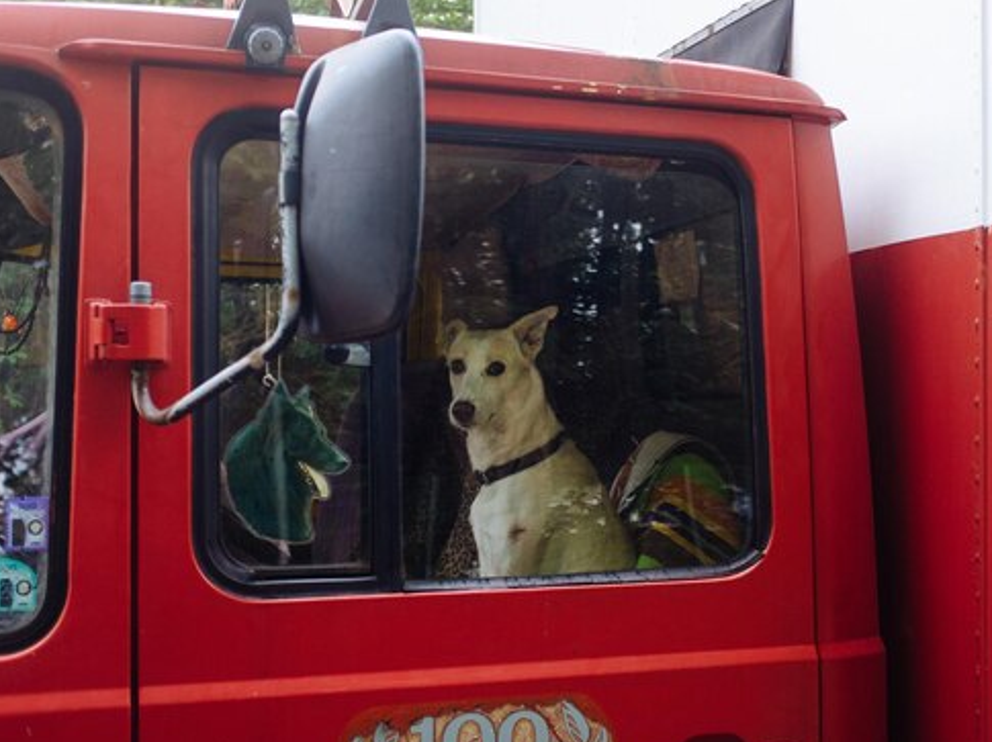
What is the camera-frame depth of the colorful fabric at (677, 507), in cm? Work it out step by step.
Opposite edges: (676, 431), (676, 568)
Physical span across the view ~ 25.7 cm
Span in pixels = 568 - 431 = 137 px
Focal length ~ 1290 px
Distance = focal length * physical span / span in pixels = 1290 * 25.7 / 137 = 242.0 cm
